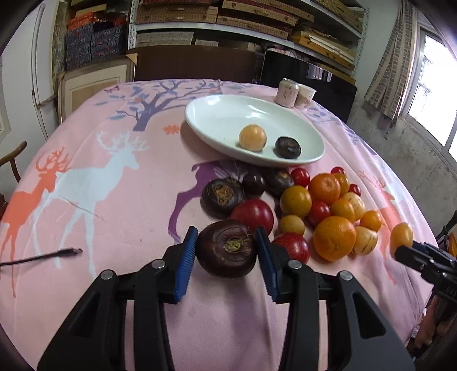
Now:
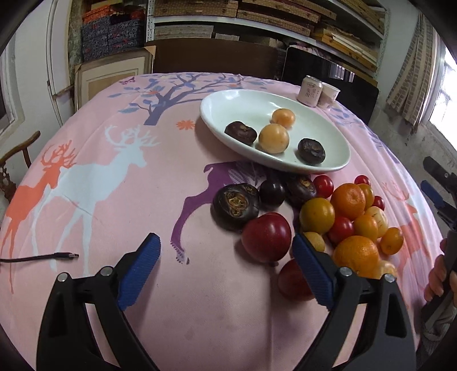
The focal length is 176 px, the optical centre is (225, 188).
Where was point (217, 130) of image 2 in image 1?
[202, 132]
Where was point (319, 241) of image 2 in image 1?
[299, 223]
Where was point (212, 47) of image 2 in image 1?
[192, 53]
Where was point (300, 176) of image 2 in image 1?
[279, 170]
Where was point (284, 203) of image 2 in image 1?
[265, 193]
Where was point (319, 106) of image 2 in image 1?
[296, 107]
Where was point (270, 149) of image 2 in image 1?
[250, 147]
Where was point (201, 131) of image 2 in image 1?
[186, 135]
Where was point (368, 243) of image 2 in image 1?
[344, 221]
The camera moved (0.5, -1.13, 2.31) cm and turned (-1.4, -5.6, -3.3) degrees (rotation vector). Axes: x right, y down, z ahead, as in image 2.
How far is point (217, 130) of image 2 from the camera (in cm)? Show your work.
In image 1: (202, 132)
Lens distortion: small
With the camera's turn undone = (202, 132) rotated by (1.4, 5.6, 3.3) degrees = (223, 127)
Disparity in x = 223 - 217 = 6 px, too small to triangulate
Estimated depth: about 19.3 cm
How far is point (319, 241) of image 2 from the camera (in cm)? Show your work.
In image 1: (299, 223)
Lens distortion: too large to triangulate
Estimated depth: about 13.1 cm
